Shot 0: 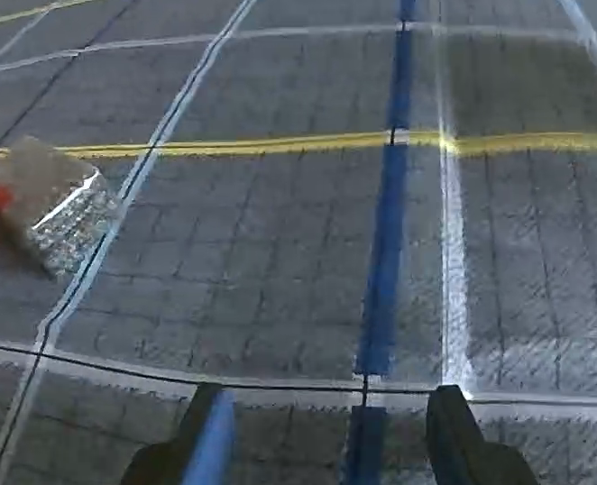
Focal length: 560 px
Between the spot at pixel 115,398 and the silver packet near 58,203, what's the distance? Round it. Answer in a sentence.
A straight line from the spot at pixel 115,398 to the silver packet near 58,203 would be 3 in long.
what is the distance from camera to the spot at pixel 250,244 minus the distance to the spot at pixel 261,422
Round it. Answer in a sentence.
The distance from the camera to the spot at pixel 250,244 exceeds that to the spot at pixel 261,422 by 2 in.
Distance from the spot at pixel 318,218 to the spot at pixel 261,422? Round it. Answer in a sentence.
Measured in 3D, the distance from the spot at pixel 261,422 to the spot at pixel 318,218 is 3 in.
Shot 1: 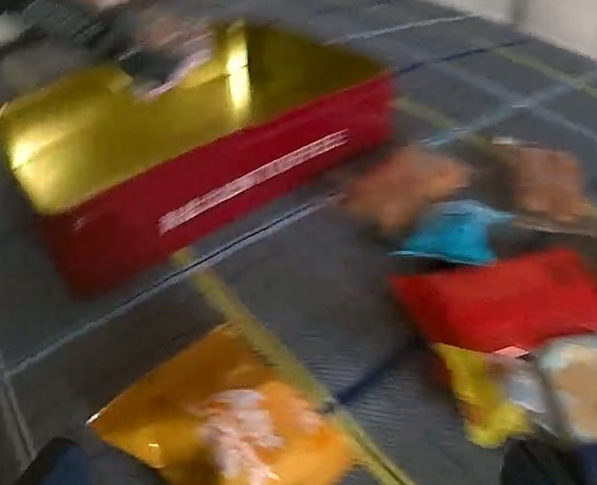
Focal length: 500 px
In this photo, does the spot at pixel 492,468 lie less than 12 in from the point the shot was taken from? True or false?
True.
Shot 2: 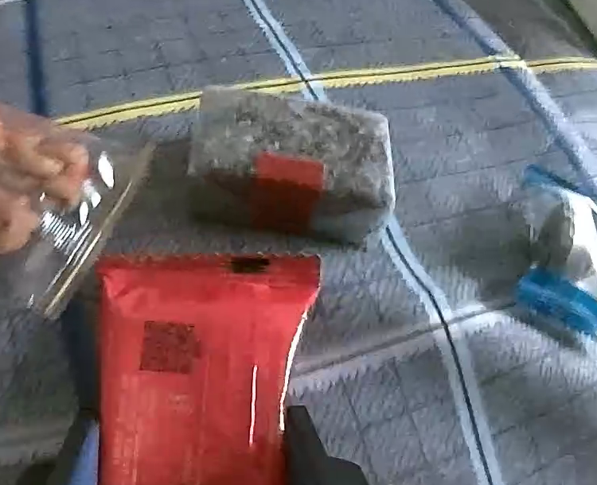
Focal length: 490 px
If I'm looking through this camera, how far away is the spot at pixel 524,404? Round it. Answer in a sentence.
The camera is separated from the spot at pixel 524,404 by 5 in.
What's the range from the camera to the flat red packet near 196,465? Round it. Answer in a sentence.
In camera coordinates, the flat red packet near 196,465 has a depth of 4 in.
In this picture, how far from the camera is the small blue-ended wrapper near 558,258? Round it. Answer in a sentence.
The small blue-ended wrapper near 558,258 appears at a camera distance of 6 in.
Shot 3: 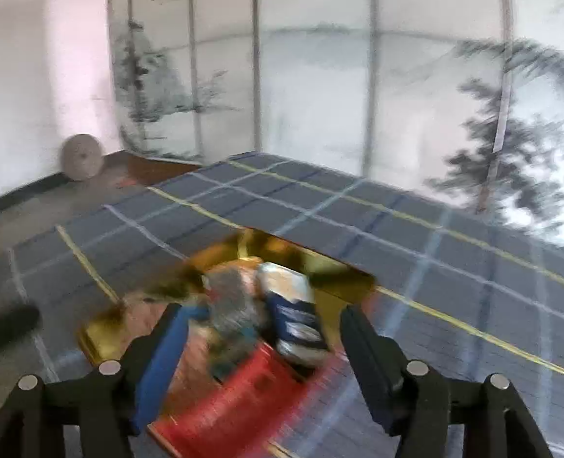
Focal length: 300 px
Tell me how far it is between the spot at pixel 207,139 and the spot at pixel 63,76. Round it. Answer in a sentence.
The segment joining the spot at pixel 207,139 and the spot at pixel 63,76 has a length of 77 in.
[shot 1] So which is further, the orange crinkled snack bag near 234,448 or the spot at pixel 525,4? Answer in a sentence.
Of the orange crinkled snack bag near 234,448 and the spot at pixel 525,4, the more remote from the camera is the spot at pixel 525,4.
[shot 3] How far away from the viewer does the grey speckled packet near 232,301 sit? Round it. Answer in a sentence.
Seen from the camera, the grey speckled packet near 232,301 lies at a depth of 10 in.
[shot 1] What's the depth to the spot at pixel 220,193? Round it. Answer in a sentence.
The spot at pixel 220,193 appears at a camera distance of 11 in.
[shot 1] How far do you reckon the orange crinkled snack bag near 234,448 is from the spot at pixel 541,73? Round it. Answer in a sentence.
The direct distance between the orange crinkled snack bag near 234,448 and the spot at pixel 541,73 works out to 19 in.
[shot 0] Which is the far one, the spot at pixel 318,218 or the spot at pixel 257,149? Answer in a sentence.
From the camera's viewpoint, the farther of the spot at pixel 318,218 and the spot at pixel 257,149 is the spot at pixel 257,149.
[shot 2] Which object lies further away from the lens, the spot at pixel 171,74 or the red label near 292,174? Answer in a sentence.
When the spot at pixel 171,74 and the red label near 292,174 are compared by camera distance, the farther is the spot at pixel 171,74.
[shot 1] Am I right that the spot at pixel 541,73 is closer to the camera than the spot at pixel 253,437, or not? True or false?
False.
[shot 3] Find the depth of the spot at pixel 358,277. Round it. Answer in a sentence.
The spot at pixel 358,277 has a depth from the camera of 12 in.
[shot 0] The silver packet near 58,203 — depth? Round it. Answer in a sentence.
The z-distance from the camera to the silver packet near 58,203 is 7 in.
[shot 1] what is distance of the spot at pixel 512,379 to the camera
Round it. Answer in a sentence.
The spot at pixel 512,379 appears at a camera distance of 7 in.
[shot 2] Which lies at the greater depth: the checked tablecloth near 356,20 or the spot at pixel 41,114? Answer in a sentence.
When the checked tablecloth near 356,20 and the spot at pixel 41,114 are compared by camera distance, the farther is the checked tablecloth near 356,20.
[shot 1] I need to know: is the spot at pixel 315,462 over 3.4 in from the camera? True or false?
True.
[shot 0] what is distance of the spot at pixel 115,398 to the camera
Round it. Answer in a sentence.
The camera sees the spot at pixel 115,398 at a depth of 6 in.
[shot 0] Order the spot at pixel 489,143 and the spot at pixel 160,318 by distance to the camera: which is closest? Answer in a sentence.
Comparing the spot at pixel 489,143 with the spot at pixel 160,318, the nearer to the camera is the spot at pixel 160,318.
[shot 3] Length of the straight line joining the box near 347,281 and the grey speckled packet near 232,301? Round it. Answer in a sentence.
Between the box near 347,281 and the grey speckled packet near 232,301, the distance is 5 in.
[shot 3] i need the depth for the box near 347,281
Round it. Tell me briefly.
The depth of the box near 347,281 is 12 in.
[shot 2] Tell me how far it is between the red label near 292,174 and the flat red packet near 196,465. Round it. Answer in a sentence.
The red label near 292,174 and the flat red packet near 196,465 are 3 in apart.
